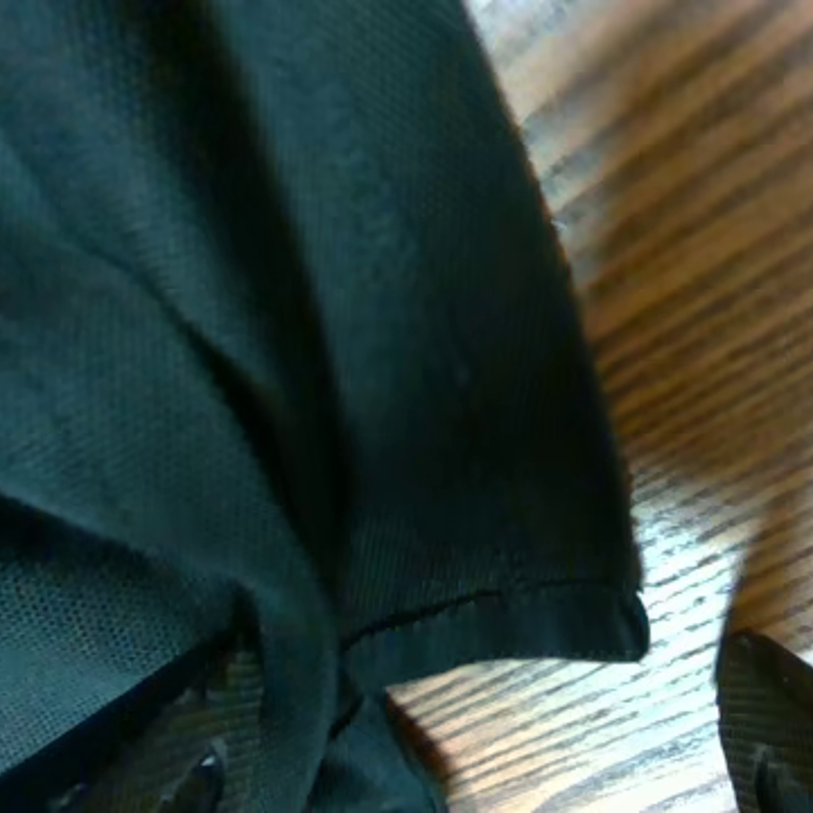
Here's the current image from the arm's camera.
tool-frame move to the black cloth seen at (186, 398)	left 0.032 m / up 0.039 m / forward 0.000 m
